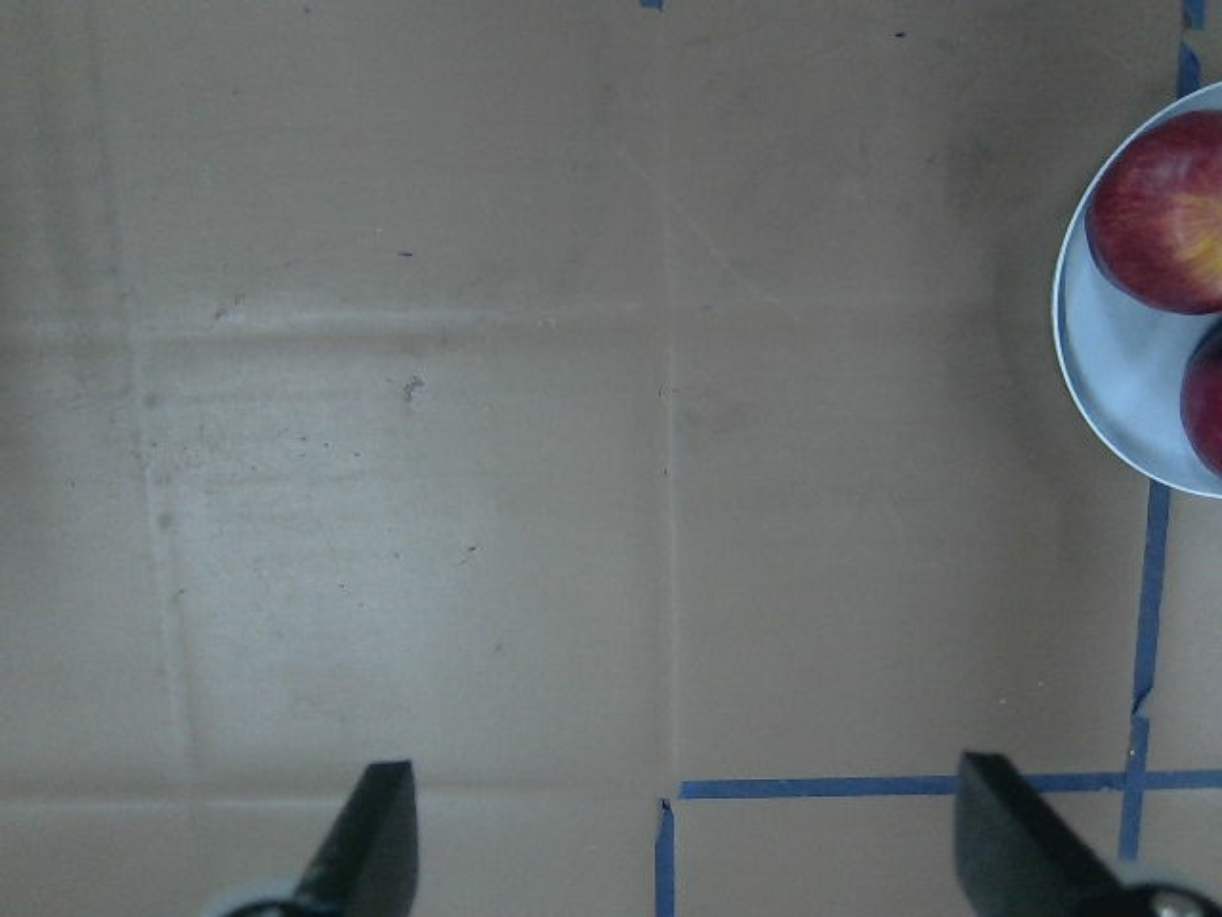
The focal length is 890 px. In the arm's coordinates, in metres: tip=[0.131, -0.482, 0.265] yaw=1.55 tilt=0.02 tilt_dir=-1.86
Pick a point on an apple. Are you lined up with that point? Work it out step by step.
Apple: at (1156, 205)
Spot straight below the gripper: (652, 520)
Gap right in the picture: about 0.192 m
Gap up in the picture: about 0.130 m
Picture right, in the arm's axes = (cos(yaw), sin(yaw)) = (cos(1.55), sin(1.55)) = (0.021, 1.000)
Picture up, in the arm's axes = (-sin(yaw), cos(yaw)) = (-1.000, 0.021)
Move = gap right * picture right + gap up * picture up = 0.192 * (0.021, 1.000) + 0.130 * (-1.000, 0.021) = (-0.126, 0.195) m
Goal = tip + move = (0.131, -0.482) + (-0.126, 0.195) = (0.005, -0.287) m
Length of the move = sqrt((-0.126)^2 + 0.195^2) = 0.232 m
Lined up (within 0.02 m)? 0.232 >= 0.02, so no
